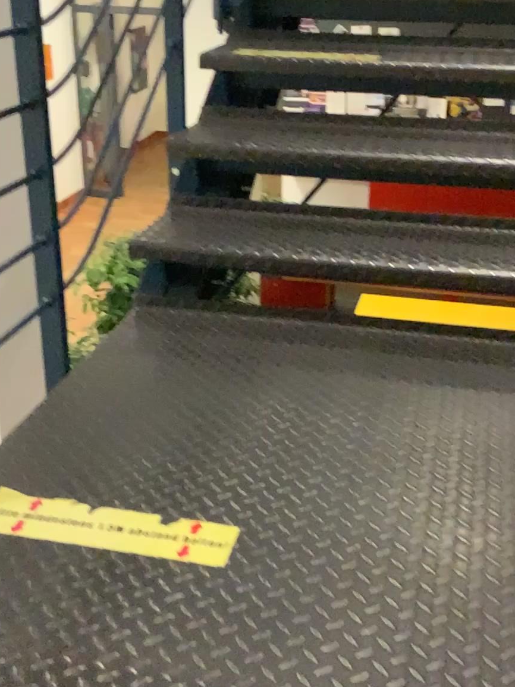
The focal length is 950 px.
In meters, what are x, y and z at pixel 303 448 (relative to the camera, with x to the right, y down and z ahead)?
(0.08, 0.19, 1.68)

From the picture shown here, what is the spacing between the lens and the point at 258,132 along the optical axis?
2.53 m

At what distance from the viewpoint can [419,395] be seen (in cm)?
187

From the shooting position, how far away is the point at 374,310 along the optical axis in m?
2.13

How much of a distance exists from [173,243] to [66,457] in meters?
0.79

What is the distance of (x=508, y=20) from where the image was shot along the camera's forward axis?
2.67 m

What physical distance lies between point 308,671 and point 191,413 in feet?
2.34

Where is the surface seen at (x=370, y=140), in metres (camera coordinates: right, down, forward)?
(0.29, -0.52, 2.45)

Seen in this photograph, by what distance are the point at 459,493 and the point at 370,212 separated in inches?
39.1

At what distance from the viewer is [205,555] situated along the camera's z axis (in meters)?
1.38

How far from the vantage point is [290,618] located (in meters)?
1.26

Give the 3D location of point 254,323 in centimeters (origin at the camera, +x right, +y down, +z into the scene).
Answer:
(-1, -5, 218)

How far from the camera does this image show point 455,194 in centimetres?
230

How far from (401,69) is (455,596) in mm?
1745

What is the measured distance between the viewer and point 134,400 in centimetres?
185

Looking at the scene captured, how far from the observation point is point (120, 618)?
126 centimetres
